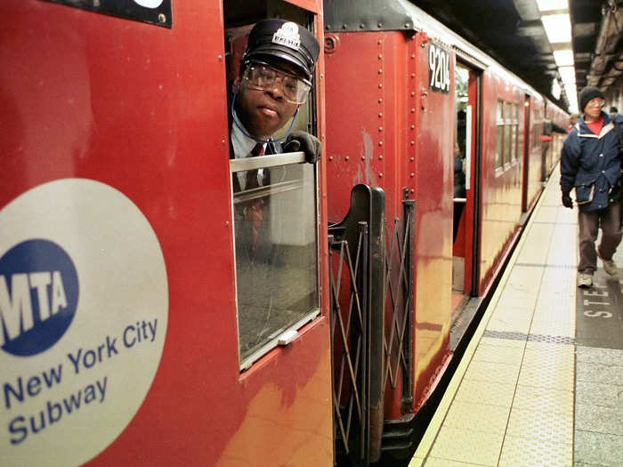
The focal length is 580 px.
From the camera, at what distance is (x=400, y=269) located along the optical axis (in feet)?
10.00

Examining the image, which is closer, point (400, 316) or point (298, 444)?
point (298, 444)

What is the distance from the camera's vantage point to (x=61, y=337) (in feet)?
3.31

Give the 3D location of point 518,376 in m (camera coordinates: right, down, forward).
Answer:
(1.49, 1.03, 4.15)

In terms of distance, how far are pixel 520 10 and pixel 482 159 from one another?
375cm

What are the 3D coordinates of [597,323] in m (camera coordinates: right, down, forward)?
(2.55, 0.80, 5.14)

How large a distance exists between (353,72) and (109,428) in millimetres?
2255

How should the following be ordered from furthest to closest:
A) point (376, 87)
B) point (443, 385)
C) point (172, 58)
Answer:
point (443, 385) → point (376, 87) → point (172, 58)

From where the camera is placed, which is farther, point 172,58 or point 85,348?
point 172,58

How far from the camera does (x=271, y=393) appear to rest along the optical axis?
178 centimetres

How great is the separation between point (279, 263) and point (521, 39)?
1022 centimetres

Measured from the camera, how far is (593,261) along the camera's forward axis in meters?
6.05

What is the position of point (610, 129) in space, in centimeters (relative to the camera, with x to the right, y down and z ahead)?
(297, -104, 573)

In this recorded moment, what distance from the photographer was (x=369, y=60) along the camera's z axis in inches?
114

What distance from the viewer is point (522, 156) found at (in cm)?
945

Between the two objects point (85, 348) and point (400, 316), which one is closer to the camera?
point (85, 348)

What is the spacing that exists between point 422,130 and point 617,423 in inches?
83.4

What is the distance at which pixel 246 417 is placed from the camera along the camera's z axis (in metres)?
1.62

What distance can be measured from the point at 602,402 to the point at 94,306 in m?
3.59

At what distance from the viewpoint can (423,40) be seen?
2.98 metres

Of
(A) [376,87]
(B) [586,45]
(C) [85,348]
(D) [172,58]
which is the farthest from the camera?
(B) [586,45]

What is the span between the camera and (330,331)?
238cm

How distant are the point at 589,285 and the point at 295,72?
5445mm
